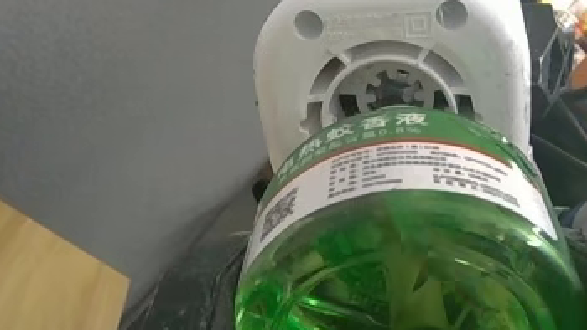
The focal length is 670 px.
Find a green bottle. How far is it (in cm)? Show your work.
Position in the image: (411, 305)
Edges: (240, 285), (579, 285)
Span in the image = 579 - 240 = 339 px
Physical span ≈ 3.9 cm
Distance from the camera = focal length × physical span / span in the image = 670 × 3.9 / 339 = 7.7 cm
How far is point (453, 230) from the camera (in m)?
0.074
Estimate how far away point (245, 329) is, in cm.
8.1
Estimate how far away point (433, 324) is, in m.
0.081
